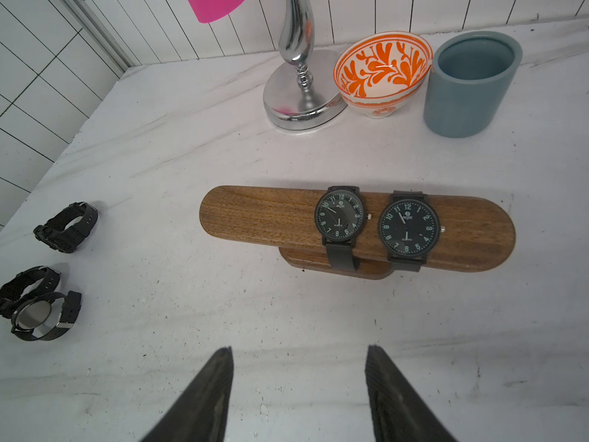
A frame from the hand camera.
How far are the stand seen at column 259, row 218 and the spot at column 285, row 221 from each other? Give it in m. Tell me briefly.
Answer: Estimated: 0.026 m.
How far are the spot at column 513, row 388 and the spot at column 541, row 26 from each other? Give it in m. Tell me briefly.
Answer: Estimated: 0.426 m.
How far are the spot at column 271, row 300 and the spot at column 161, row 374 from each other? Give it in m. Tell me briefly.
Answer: Estimated: 0.143 m.
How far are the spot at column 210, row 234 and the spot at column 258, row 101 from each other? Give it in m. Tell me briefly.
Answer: Estimated: 0.288 m.
